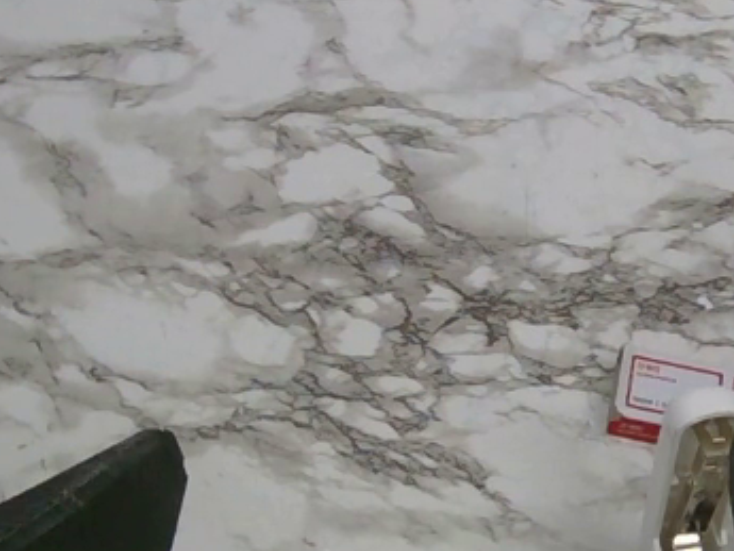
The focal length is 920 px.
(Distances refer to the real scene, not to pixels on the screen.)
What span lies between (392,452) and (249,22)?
0.922ft

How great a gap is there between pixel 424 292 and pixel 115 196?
166mm

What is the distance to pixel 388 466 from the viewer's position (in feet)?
1.326

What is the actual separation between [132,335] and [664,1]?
37.0 cm

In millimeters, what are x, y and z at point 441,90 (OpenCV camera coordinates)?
(44, -104, 526)

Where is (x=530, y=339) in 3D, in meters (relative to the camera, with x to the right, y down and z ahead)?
(0.079, 0.031, 0.435)

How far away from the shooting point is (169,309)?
0.454 meters

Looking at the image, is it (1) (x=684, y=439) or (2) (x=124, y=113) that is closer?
(1) (x=684, y=439)

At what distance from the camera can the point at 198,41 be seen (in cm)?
55.2

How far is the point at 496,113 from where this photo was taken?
51.3 centimetres

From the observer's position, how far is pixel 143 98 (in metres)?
0.529

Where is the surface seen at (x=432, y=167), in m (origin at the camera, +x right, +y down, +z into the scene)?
(0.037, -0.057, 0.495)

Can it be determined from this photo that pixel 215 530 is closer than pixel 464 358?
Yes

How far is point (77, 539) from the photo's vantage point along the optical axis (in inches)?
4.50

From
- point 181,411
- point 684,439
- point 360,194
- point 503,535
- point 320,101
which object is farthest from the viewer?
point 320,101

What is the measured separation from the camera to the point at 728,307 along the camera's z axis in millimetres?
439

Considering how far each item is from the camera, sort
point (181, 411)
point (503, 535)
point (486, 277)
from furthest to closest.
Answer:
point (486, 277), point (181, 411), point (503, 535)

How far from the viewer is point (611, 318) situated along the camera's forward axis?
0.439 metres

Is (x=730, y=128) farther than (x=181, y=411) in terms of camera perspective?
Yes

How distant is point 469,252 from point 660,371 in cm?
11.4

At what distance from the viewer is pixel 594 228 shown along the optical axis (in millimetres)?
468

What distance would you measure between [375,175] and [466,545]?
204mm
